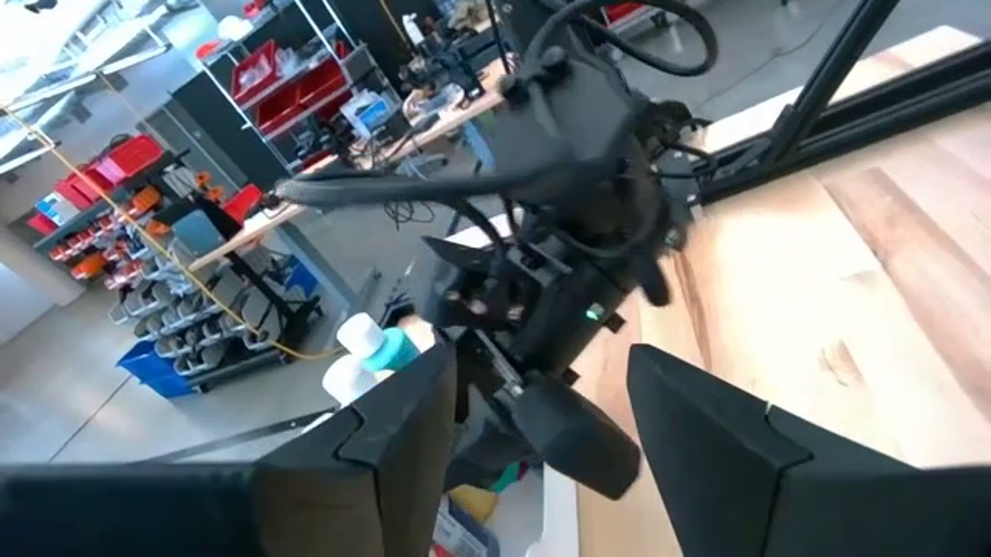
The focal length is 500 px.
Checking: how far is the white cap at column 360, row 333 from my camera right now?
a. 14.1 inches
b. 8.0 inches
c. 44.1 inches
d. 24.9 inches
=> a
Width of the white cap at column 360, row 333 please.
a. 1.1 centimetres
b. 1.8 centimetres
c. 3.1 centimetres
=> c
